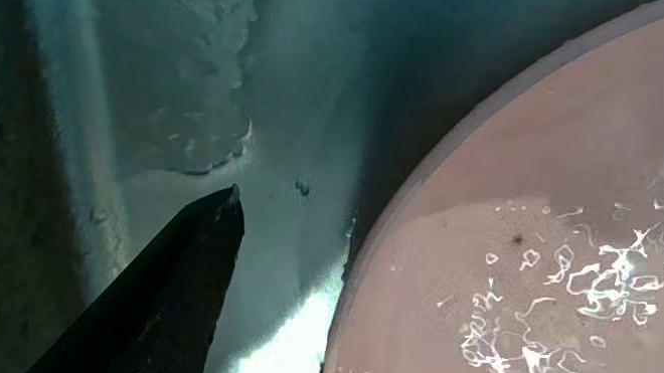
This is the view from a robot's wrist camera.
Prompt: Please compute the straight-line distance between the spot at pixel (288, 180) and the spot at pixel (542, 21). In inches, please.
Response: 2.6 inches

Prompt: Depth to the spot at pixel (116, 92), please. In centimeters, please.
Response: 14.9 centimeters

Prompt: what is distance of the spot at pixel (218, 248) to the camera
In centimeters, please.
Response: 12.1 centimeters

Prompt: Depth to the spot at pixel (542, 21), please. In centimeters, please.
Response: 13.9 centimeters

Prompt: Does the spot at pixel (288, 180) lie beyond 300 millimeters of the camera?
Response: Nope

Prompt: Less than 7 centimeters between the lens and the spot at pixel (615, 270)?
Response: Nope

